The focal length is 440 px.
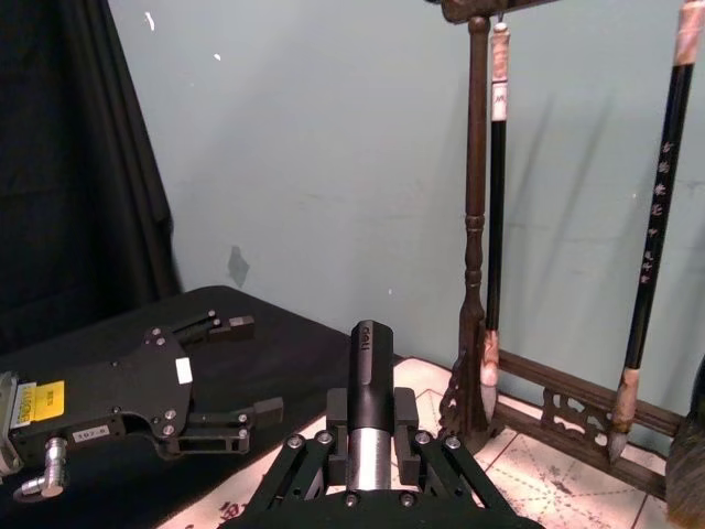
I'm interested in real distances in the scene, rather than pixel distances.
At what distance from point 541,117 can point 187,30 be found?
0.562 metres

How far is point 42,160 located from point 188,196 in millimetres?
289

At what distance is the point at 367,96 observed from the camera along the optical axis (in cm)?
46.1

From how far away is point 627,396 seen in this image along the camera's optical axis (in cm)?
24.1

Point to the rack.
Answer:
(476, 241)

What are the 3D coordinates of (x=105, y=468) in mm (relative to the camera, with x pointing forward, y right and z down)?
(384, -218, 183)

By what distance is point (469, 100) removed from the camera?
268 millimetres

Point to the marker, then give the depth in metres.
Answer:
(370, 407), 0.156 metres

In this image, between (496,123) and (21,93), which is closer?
(496,123)

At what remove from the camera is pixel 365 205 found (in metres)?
0.508

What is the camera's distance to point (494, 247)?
273mm

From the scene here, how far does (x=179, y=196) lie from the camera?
33.27 inches

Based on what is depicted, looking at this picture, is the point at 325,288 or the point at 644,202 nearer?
the point at 644,202

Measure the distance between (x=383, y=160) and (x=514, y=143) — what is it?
0.147 m

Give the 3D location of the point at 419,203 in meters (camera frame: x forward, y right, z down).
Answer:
(0.453, 0.072, -0.064)

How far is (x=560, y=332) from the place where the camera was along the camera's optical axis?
0.384m

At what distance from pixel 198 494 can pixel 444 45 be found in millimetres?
436

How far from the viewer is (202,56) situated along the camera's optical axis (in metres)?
0.651
